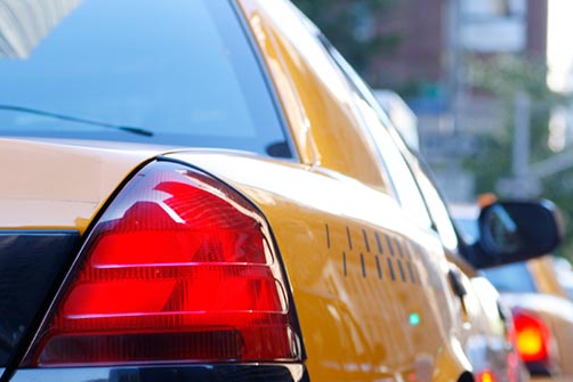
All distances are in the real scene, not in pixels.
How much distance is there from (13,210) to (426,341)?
103cm

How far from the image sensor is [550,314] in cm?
889

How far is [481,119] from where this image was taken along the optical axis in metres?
73.6

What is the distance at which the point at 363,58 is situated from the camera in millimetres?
25232

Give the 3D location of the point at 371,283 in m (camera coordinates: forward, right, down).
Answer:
(3.20, 0.14, 0.15)

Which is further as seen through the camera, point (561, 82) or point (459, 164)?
point (561, 82)

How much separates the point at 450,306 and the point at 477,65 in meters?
66.6

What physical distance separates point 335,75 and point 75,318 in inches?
52.1

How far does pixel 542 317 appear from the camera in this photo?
8.78 m

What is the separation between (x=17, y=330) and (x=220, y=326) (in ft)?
0.92

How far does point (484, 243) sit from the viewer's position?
17.2 feet

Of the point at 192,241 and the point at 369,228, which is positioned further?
the point at 369,228

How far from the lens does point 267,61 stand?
3604 mm

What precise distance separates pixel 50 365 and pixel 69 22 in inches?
43.8

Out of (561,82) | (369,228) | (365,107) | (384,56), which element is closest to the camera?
(369,228)

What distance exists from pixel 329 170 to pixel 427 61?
7386 cm

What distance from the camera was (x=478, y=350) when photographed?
171 inches

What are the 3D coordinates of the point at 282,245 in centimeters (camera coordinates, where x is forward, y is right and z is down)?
(288, -1, 8)

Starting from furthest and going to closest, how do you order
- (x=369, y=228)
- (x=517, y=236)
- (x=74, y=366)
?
(x=517, y=236) > (x=369, y=228) > (x=74, y=366)

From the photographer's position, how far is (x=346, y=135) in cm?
370

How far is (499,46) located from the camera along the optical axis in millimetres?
48706

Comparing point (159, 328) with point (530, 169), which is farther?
point (530, 169)

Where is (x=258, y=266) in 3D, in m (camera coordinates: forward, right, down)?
(2.83, -0.04, 0.11)
